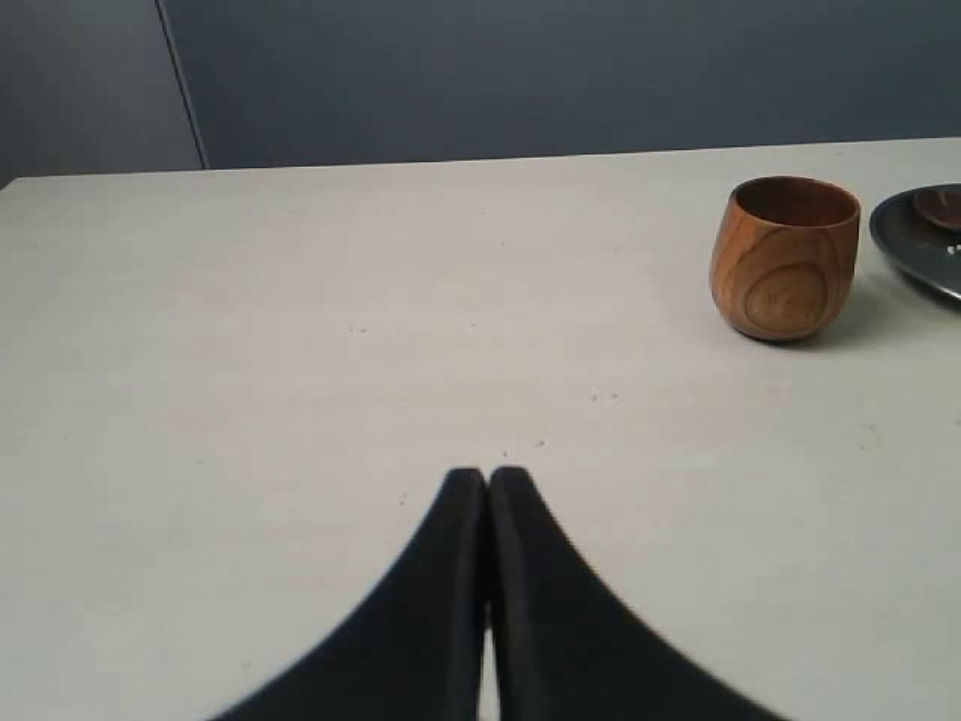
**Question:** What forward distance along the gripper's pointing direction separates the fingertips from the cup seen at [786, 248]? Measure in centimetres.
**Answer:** 27.4

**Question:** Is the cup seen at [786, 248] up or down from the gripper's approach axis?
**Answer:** down

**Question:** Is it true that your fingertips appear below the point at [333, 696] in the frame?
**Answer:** no

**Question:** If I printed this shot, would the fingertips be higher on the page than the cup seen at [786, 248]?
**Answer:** no

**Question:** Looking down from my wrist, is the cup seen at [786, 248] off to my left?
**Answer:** no

